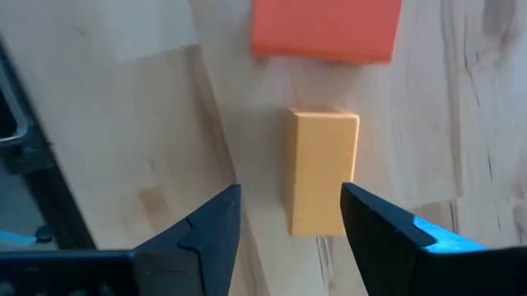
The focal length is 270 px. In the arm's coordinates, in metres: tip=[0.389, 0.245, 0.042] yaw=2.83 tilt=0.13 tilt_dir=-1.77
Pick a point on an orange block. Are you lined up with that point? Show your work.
Orange block: at (321, 168)
Spot straight below the gripper: (291, 182)
Error right in the picture: about 0.014 m
Error up in the picture: about 0.007 m
Picture right, in the arm's axes = (cos(yaw), sin(yaw)) = (cos(2.83), sin(2.83)) = (-0.952, 0.307)
Picture up, in the arm's axes = (-sin(yaw), cos(yaw)) = (-0.307, -0.952)
Move = error right * picture right + error up * picture up = 0.014 * (-0.952, 0.307) + 0.007 * (-0.307, -0.952) = (-0.015, -0.002) m
Target = tip + move = (0.389, 0.245) + (-0.015, -0.002) = (0.374, 0.243) m
Length of the move = sqrt((-0.015)^2 + (-0.002)^2) = 0.015 m
Lined up (within 0.02 m)? 0.015 < 0.02, so yes
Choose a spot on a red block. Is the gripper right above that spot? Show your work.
Red block: at (325, 29)
Spot straight below the gripper: (291, 182)
Error right in the picture: about 0.013 m
Error up in the picture: about 0.066 m
Picture right, in the arm's axes = (cos(yaw), sin(yaw)) = (cos(2.83), sin(2.83)) = (-0.952, 0.307)
Picture up, in the arm's axes = (-sin(yaw), cos(yaw)) = (-0.307, -0.952)
Move = error right * picture right + error up * picture up = 0.013 * (-0.952, 0.307) + 0.066 * (-0.307, -0.952) = (-0.033, -0.059) m
Target = tip + move = (0.389, 0.245) + (-0.033, -0.059) = (0.356, 0.186) m
Length of the move = sqrt((-0.033)^2 + (-0.059)^2) = 0.068 m
Lined up (within 0.02 m)? 0.068 >= 0.02, so no
